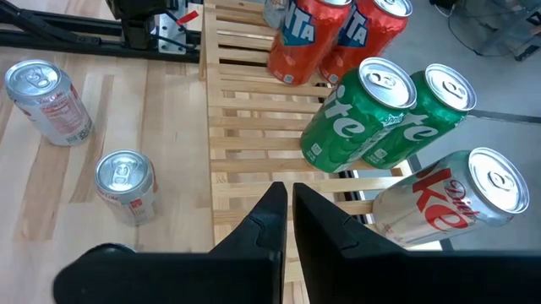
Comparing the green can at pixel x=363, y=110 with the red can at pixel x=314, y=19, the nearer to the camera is the green can.
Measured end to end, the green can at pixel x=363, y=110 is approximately 5.0 inches.
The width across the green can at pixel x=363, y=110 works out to 2.3 inches.
